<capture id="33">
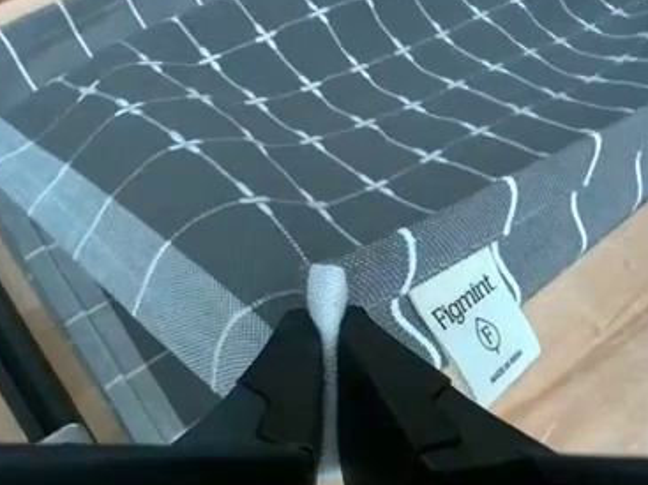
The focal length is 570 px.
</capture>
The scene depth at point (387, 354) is 8.6 cm.
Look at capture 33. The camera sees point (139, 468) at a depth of 3.4 cm.
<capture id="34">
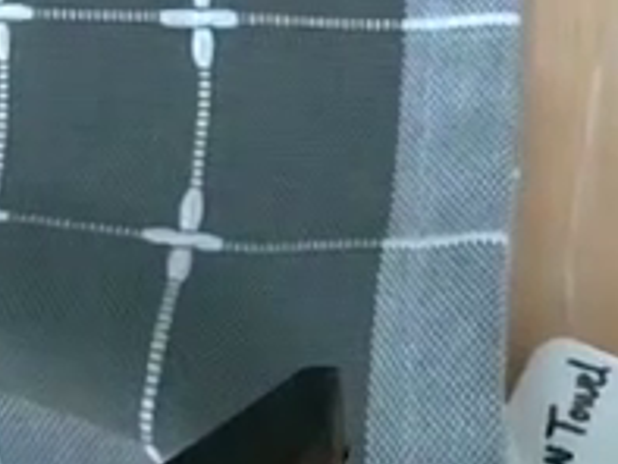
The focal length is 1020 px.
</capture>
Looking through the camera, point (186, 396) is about 14.1 cm away.
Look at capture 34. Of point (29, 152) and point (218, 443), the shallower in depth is point (218, 443).
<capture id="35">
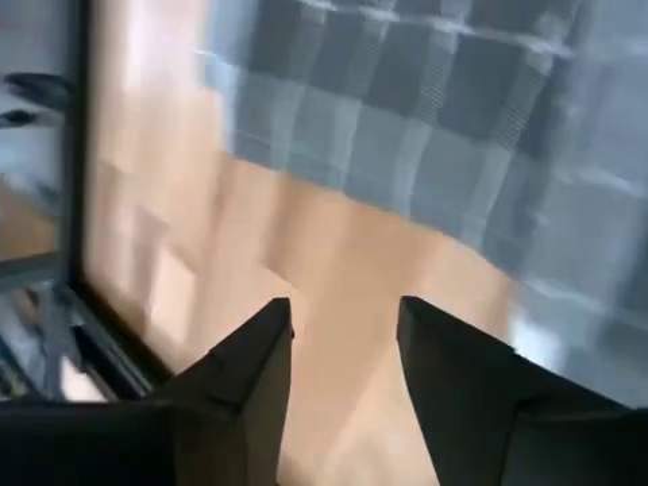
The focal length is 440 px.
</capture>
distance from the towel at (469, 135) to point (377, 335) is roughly 10.0 cm
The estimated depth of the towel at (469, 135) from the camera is 16.0 cm.
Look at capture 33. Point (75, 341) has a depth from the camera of 23.8 cm.
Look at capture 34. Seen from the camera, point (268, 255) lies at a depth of 14.6 cm.
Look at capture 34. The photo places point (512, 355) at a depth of 15.6 cm.
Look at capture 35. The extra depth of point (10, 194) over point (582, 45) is 123.3 cm.
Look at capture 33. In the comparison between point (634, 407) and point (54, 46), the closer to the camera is point (54, 46).
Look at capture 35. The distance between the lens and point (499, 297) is 17.3 cm.
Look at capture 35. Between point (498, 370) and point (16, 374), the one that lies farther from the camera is point (16, 374).
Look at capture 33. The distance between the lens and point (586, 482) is 3.6 cm.
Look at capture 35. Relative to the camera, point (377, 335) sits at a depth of 21.0 cm.
